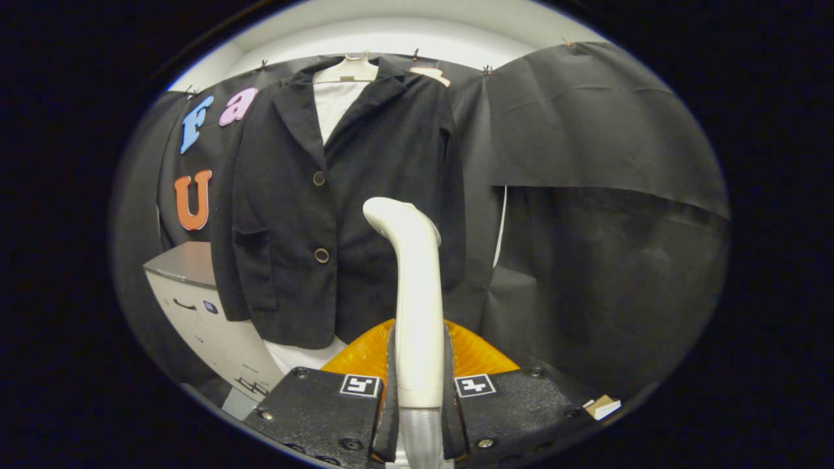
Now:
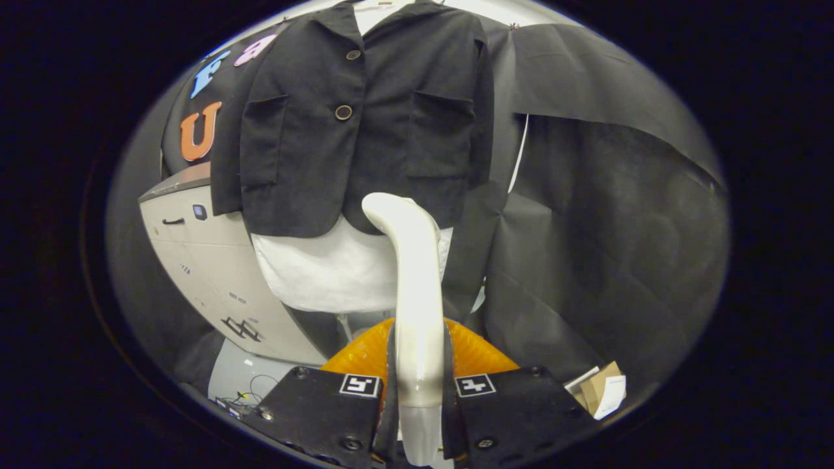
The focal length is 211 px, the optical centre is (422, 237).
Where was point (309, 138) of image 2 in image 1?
[297, 276]
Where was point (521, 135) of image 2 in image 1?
[501, 209]
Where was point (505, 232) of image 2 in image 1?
[494, 304]
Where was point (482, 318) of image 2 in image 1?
hidden
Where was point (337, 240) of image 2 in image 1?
[336, 351]
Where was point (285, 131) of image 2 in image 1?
[275, 267]
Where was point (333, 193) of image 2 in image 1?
[326, 322]
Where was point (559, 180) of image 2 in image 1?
[540, 250]
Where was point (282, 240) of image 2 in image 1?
[290, 347]
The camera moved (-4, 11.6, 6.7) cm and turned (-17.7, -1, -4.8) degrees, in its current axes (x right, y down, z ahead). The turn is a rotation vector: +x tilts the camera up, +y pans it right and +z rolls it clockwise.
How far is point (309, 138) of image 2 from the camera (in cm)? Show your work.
In image 1: (297, 276)
Lens distortion: too large to triangulate
Estimated depth ≈ 21.7 cm
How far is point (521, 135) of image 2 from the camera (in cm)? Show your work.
In image 1: (501, 209)
Lens distortion: too large to triangulate
Estimated depth ≈ 71.4 cm
